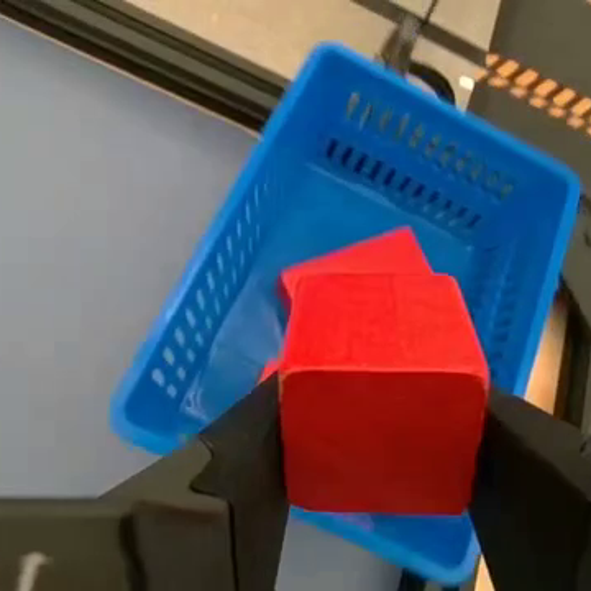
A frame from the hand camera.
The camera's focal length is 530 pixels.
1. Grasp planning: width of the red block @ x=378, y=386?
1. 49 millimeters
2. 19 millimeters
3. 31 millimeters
3
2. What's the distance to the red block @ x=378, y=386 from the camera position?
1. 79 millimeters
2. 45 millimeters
1
